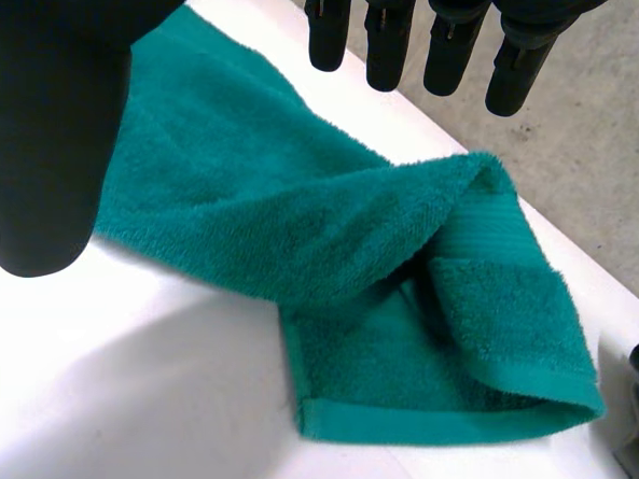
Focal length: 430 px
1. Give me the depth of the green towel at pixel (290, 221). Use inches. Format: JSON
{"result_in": 9.3}
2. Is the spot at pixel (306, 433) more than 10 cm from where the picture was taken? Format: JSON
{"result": true}
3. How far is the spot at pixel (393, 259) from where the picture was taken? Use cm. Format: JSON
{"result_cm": 23.1}
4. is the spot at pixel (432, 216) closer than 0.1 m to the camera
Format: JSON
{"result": false}
